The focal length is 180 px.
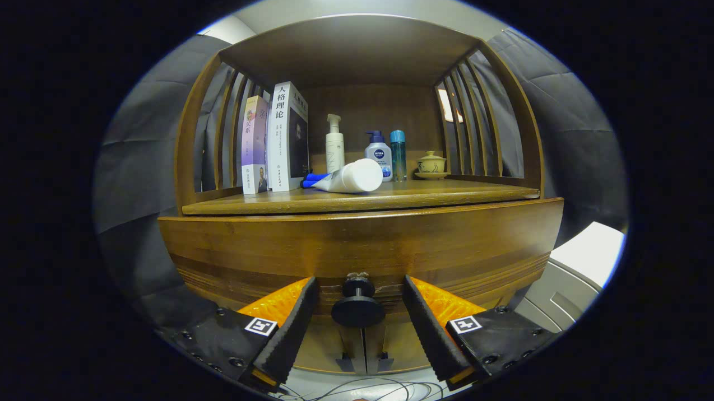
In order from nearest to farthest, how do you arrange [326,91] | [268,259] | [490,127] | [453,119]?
[268,259]
[490,127]
[453,119]
[326,91]

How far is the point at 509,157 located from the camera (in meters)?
0.700

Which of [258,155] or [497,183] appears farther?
[258,155]

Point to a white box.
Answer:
(582, 261)

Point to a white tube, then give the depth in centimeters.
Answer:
(349, 178), 18.0 centimeters

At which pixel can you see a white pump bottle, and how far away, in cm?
[334, 145], 40.0 cm

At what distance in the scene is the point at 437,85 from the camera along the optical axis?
1.426 ft

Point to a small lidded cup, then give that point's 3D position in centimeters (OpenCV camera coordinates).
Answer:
(431,163), at (17.9, -10.5, 40.9)

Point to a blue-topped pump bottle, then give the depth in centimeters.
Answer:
(379, 153), 39.5 centimeters

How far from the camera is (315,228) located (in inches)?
5.38

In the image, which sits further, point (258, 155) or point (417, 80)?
point (417, 80)

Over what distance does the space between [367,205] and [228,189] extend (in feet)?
1.021

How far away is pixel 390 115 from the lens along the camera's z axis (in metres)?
0.485

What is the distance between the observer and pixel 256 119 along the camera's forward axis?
0.964 feet

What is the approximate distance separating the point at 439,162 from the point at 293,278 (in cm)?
41.5

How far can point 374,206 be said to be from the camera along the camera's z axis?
5.99 inches

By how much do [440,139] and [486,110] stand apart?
0.770 feet

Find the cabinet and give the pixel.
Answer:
(192, 167)

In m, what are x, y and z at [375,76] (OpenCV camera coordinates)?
(0.050, -0.425, 0.422)

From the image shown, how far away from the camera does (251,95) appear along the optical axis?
0.335m

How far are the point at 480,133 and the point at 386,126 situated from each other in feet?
0.885

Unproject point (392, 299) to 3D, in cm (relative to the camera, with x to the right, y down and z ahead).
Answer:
(3.3, 10.6, 14.5)

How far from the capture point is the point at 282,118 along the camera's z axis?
0.973 feet
